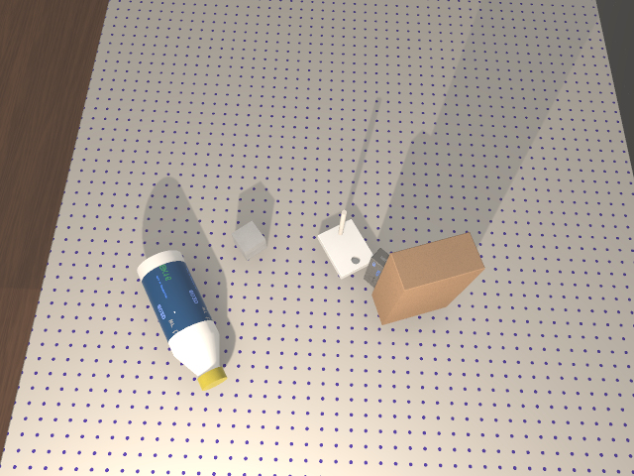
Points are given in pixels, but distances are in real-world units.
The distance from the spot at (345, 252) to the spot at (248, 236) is 12.1 centimetres.
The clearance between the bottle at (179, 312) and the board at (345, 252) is 16.1 centimetres.
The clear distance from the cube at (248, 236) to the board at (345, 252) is 6.5 centimetres.
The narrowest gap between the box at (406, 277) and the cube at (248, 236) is 14.4 centimetres.
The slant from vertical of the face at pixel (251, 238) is 90 degrees.
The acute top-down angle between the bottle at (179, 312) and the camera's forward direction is 32 degrees.
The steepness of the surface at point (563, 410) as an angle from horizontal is 0 degrees.
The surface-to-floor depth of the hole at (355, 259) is 1.1 centimetres.
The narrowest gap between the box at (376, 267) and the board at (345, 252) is 0.7 centimetres.
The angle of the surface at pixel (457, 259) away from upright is 90 degrees.
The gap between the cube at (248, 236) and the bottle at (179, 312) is 6.3 centimetres.
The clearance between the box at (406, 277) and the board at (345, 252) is 3.5 centimetres.
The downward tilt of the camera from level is 68 degrees.
